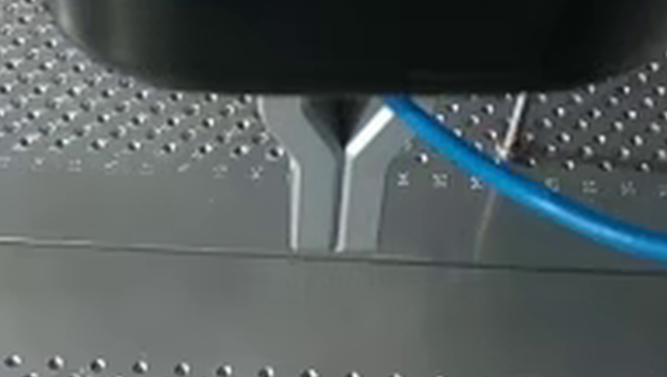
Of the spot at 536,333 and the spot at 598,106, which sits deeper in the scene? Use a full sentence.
Of the pair the spot at 536,333 and the spot at 598,106, the one farther out is the spot at 598,106.
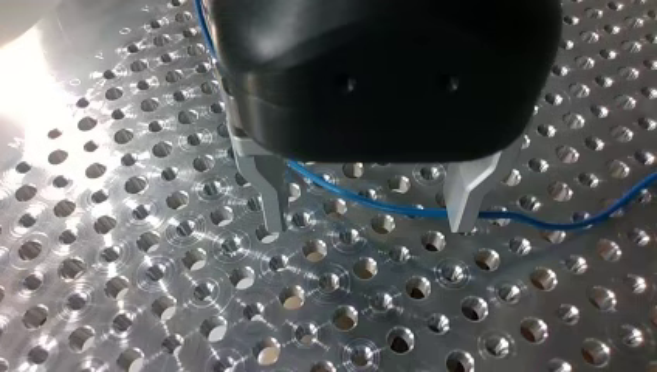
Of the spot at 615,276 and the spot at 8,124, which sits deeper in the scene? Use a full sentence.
Of the pair the spot at 615,276 and the spot at 8,124, the one farther out is the spot at 8,124.
